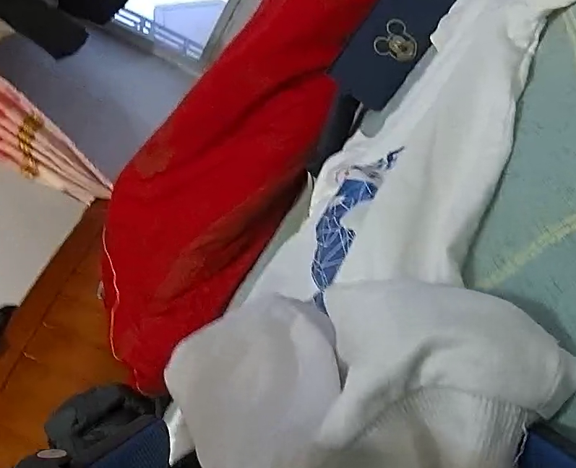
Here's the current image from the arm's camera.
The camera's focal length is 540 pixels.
How much distance separates the camera from pixel (82,116)? Reply in plain English. Answer: Roughly 2320 millimetres.
distance camera pixel (249,164)
Reply in plain English. Answer: The depth is 912 millimetres.
Distance between pixel (114,404) and pixel (82,116) please
Reply in plain English. Answer: The distance is about 1561 millimetres.
dist pixel (23,298) to pixel (131,36)? Reply in plain English. Answer: Looks like 1782 millimetres.
Pixel (131,36) and pixel (114,404): which one is nearer to the camera? Reply in plain English. Answer: Pixel (114,404) is closest.
Estimate the distance from the camera to pixel (204,244). Reply in plain English. Answer: Looks like 990 millimetres.
Depth to pixel (23,298), please. Reply in plain English. Answer: 1635 millimetres from the camera.
depth of pixel (469,415)
Reply in plain English. Answer: 112 millimetres from the camera.
